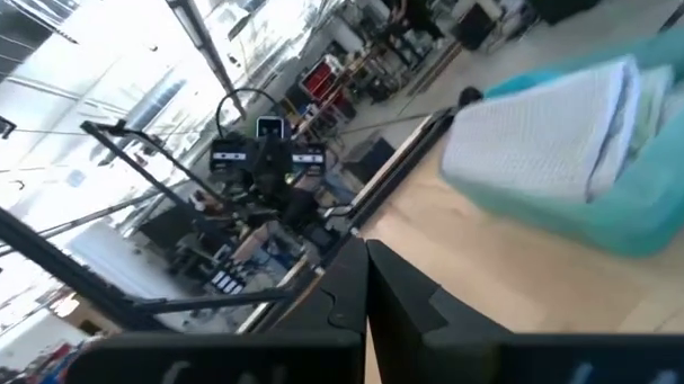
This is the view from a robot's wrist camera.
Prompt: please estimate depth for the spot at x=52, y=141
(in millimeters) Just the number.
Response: 3297

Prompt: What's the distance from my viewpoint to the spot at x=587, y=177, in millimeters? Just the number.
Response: 258

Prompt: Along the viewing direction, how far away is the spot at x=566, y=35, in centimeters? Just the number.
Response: 249.0

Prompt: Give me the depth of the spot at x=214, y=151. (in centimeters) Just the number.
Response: 57.4

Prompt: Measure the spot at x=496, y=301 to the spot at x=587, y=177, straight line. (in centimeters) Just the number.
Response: 14.2

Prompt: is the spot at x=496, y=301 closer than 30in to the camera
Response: yes

